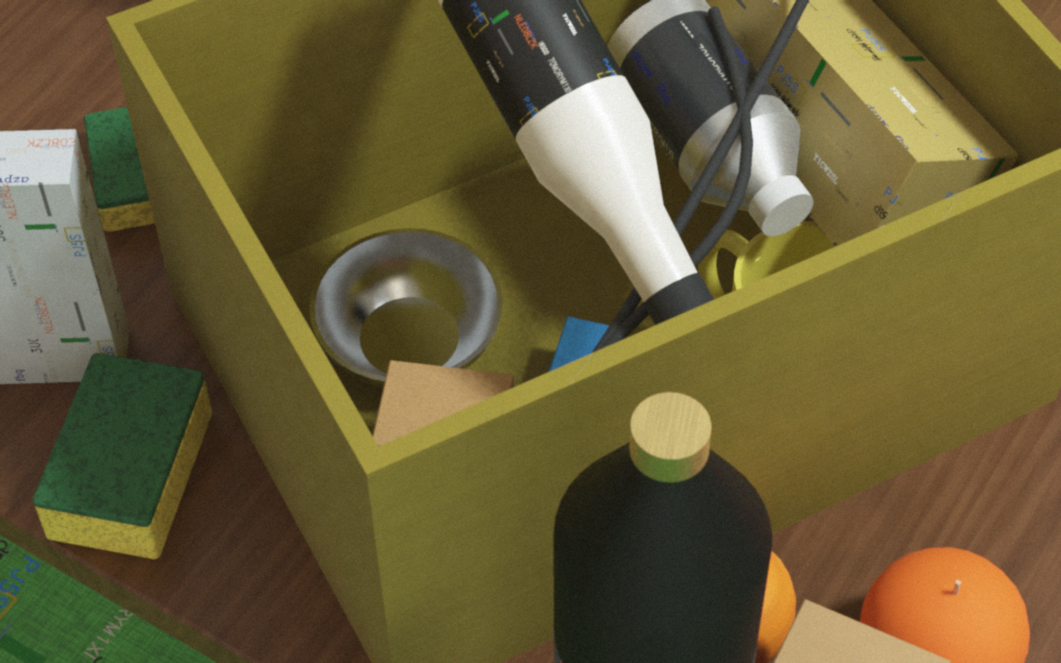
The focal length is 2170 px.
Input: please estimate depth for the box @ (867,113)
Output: approx. 1.080 m
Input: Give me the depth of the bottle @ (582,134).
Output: approx. 1.005 m
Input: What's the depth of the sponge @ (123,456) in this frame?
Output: approx. 1.129 m
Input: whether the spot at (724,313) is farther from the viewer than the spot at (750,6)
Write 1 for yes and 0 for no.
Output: 0
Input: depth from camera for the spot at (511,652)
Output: approx. 1.097 m
